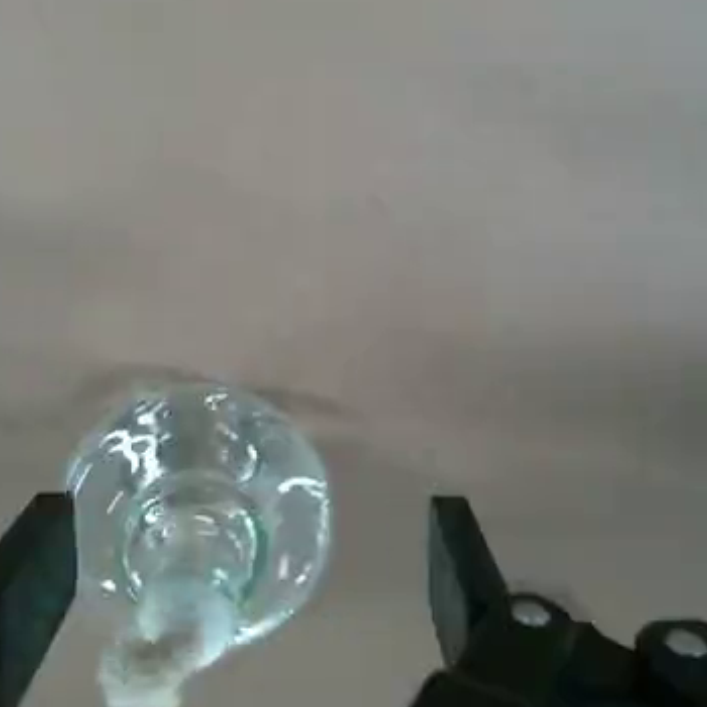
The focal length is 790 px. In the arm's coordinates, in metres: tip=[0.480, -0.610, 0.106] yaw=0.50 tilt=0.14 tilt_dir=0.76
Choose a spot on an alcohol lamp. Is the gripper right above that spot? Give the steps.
Alcohol lamp: pixel (196, 524)
Going straight down, the gripper lands at: (236, 405)
Error right in the image ≈ -0.012 m
Error up in the image ≈ -0.021 m
Image right, in the arm's axes = (cos(yaw), sin(yaw)) = (cos(0.50), sin(0.50)) = (0.878, 0.479)
Image up, in the arm's axes = (-sin(yaw), cos(yaw)) = (-0.479, 0.878)
Move = error right × image right + error up × image up = -0.012 × (0.878, 0.479) + (-0.021) × (-0.479, 0.878) = (0.000, -0.024) m
Goal = tip + move = (0.480, -0.610) + (0.000, -0.024) = (0.480, -0.634) m
Distance to move = √(0.000² + (-0.024)²) = 0.024 m
Lined up (within 0.02 m)? 0.024 ≥ 0.02, so no
